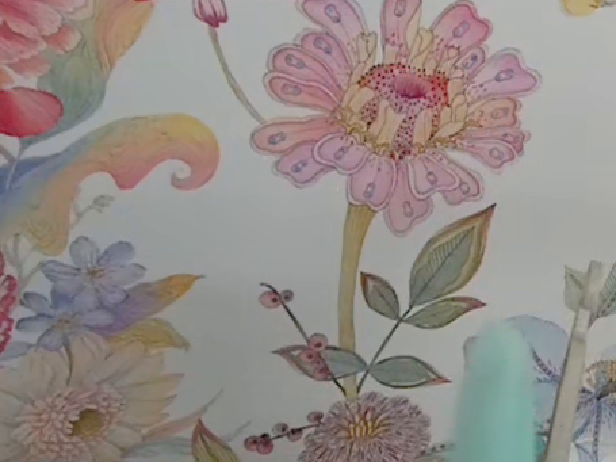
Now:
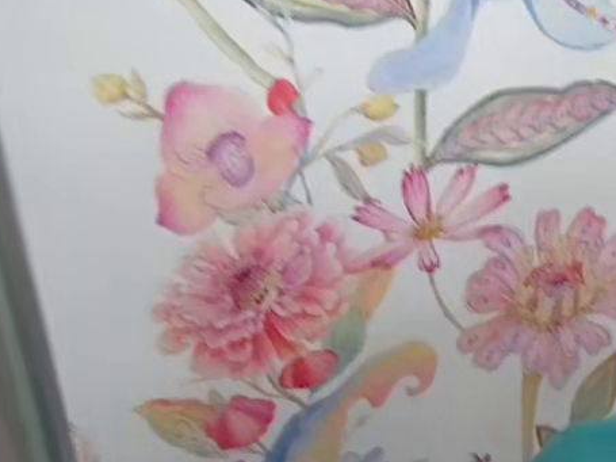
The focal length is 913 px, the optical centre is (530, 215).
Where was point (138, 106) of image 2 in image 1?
out of view
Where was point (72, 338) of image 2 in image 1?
out of view
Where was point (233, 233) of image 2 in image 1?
out of view
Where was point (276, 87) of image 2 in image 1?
out of view
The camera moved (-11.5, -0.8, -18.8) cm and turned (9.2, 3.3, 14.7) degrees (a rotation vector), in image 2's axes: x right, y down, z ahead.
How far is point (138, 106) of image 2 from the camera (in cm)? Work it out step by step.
Same point in image 1: out of view, so can't triangulate
Depth by eye ≈ 48.1 cm
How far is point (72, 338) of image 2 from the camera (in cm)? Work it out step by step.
Same point in image 1: out of view, so can't triangulate
Depth by eye ≈ 51.3 cm
